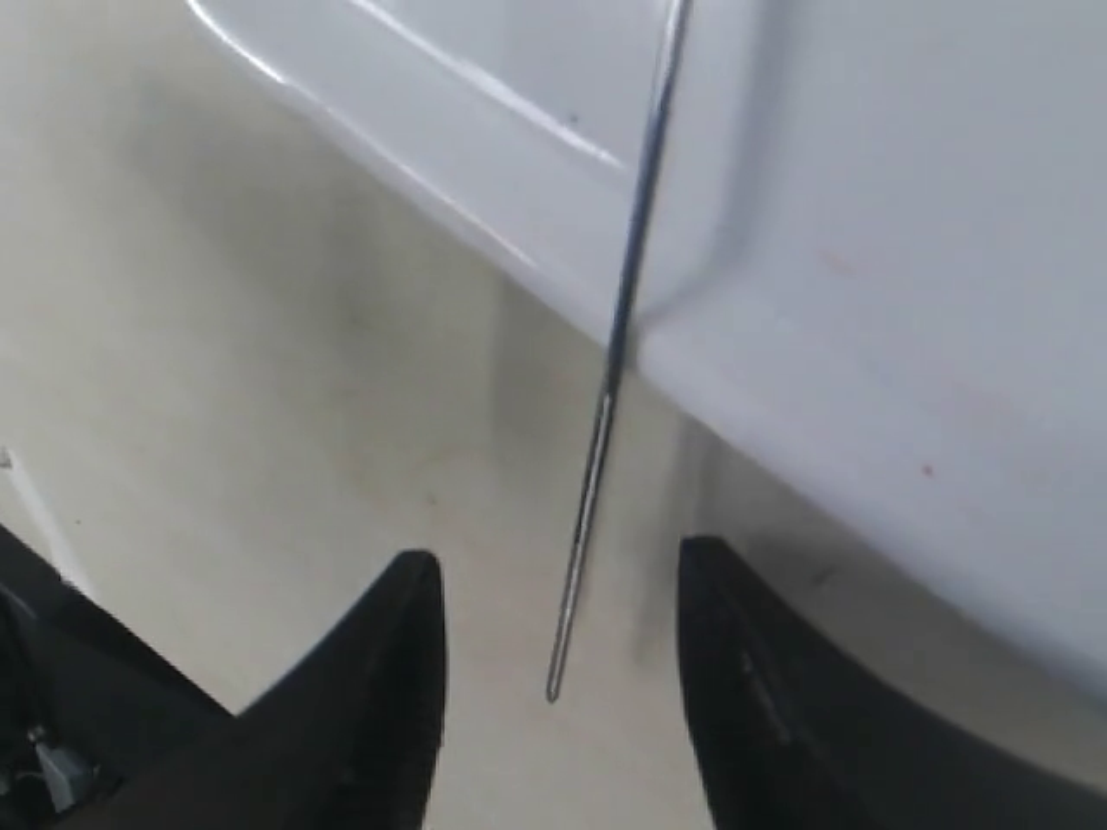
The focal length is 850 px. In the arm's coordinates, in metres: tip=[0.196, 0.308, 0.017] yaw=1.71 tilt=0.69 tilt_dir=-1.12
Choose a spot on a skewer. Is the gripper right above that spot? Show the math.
Skewer: pixel (606, 398)
Going straight down, the gripper lands at: (641, 540)
Offset right in the picture ≈ -0.008 m
Offset up in the picture ≈ 0.022 m
Picture right, in the arm's axes = (cos(yaw), sin(yaw)) = (cos(1.71), sin(1.71)) = (-0.139, 0.990)
Picture up, in the arm's axes = (-sin(yaw), cos(yaw)) = (-0.990, -0.139)
Move = offset right * picture right + offset up * picture up = -0.008 * (-0.139, 0.990) + 0.022 * (-0.990, -0.139) = (-0.021, -0.011) m
Target = tip + move = (0.196, 0.308) + (-0.021, -0.011) = (0.175, 0.297) m
Distance to move = sqrt((-0.021)^2 + (-0.011)^2) = 0.024 m
Lined up (within 0.02 m)? 0.024 >= 0.02, so no
